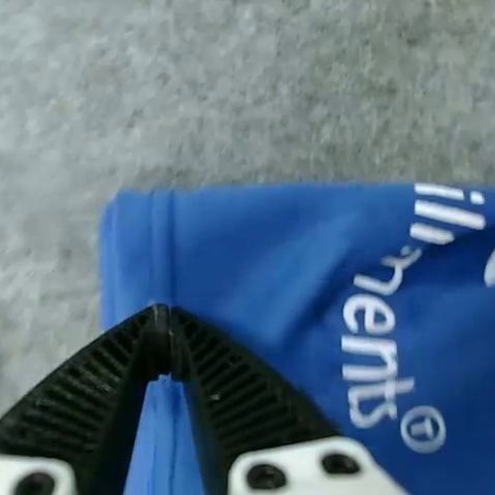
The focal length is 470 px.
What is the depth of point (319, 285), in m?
0.123
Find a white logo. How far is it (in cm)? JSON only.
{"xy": [422, 423], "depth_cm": 12.3}
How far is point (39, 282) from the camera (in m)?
0.141
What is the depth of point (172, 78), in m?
0.135
